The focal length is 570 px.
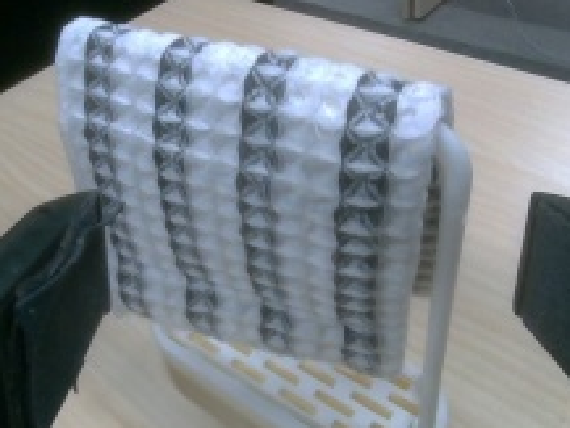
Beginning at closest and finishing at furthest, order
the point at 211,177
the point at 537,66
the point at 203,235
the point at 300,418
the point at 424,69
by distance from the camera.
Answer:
the point at 211,177, the point at 203,235, the point at 300,418, the point at 424,69, the point at 537,66

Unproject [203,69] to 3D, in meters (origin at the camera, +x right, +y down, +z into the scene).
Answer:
(-0.025, -0.045, 0.174)

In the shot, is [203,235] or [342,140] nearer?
[342,140]

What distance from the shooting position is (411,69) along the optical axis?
512mm

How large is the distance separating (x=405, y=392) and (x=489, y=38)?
63.18 inches

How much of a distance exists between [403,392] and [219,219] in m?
0.15

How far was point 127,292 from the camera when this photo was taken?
250mm

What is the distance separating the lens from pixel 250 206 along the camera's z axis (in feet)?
0.60

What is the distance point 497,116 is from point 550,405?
0.24 m

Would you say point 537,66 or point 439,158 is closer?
point 439,158

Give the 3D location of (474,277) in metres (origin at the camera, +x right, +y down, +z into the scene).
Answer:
(0.112, 0.037, 0.348)

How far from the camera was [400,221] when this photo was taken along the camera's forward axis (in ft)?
0.53

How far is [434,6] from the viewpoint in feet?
6.00

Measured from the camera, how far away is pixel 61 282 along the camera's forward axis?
75 mm

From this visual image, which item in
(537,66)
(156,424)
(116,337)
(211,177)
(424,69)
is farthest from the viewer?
(537,66)

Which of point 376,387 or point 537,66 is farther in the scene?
point 537,66

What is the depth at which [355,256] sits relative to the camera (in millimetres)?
175

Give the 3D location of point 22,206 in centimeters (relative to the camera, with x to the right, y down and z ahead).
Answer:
(-20.4, -0.6, 43.4)

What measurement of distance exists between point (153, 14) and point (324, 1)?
1.41 m

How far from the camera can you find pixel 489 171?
16.06 inches

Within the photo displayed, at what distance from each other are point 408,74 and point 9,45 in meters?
1.03

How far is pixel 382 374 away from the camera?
224 mm

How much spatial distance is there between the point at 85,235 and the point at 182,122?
0.342 feet
